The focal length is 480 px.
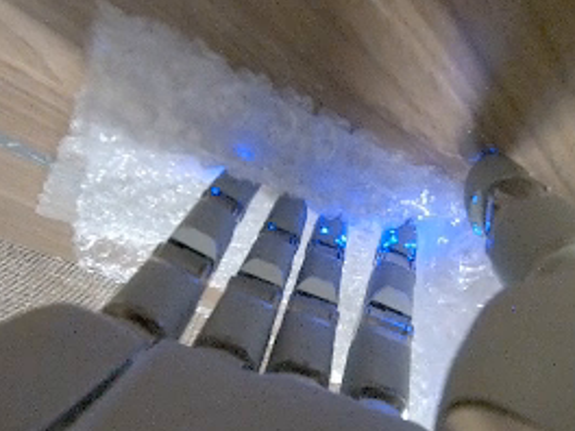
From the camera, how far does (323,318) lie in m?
0.111

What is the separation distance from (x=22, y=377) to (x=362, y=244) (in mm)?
98

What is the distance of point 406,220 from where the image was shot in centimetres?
13.7

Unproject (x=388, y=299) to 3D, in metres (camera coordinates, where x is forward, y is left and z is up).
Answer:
(0.115, -0.025, -0.019)

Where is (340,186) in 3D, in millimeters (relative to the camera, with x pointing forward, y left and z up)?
(133, -15, 7)

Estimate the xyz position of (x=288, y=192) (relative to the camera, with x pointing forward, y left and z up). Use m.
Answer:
(0.135, -0.001, 0.005)

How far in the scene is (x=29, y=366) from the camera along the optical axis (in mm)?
65

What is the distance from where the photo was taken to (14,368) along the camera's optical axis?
0.210ft

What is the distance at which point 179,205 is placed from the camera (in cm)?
14.7

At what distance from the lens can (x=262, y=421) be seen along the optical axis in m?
0.062

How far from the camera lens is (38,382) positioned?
0.207 ft

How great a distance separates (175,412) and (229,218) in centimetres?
6.3

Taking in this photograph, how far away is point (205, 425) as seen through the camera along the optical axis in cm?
6.1

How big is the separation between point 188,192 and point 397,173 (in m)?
0.060

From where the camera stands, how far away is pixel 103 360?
0.223ft

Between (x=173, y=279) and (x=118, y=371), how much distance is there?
0.114ft

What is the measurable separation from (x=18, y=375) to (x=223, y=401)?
0.083ft
